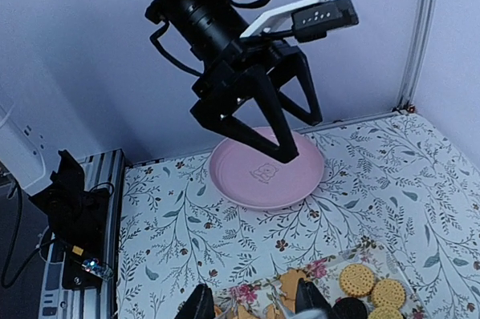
Taking the floral tray at pixel x=254, y=294 as the reference, is the pink plate at pixel x=254, y=180 closer or farther from the camera's point of view?
Answer: farther
In camera terms, the target is the tan round cookie at pixel x=356, y=276: what left/right, up/down and forward/back move should the pink plate at pixel x=254, y=180 make to get there? No need to be exact.
Answer: 0.13 meters right, then 0.12 meters down, then 0.15 meters back
Locate the tan round cookie at pixel x=356, y=276 first; is the floral tray at pixel x=254, y=294 on its left or right side in the image?
Answer: left
